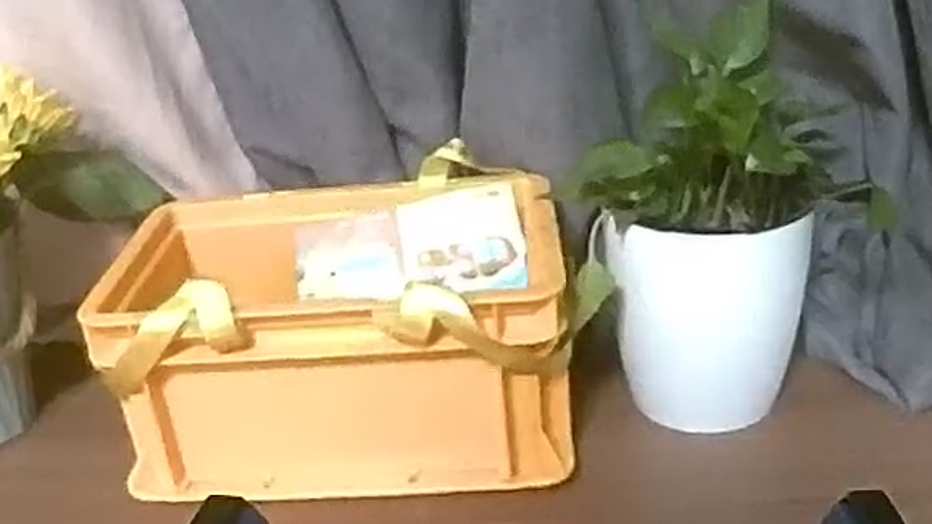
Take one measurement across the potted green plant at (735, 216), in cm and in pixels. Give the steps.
Actual size: about 23.5 cm
Edge pixels: (674, 27), (786, 371)
Apparent size = sqrt((786 - 674)^2 + (371 - 27)^2) = 362 px
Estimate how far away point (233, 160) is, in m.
0.801
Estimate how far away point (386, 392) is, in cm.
57.5
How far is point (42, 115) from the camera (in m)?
0.636
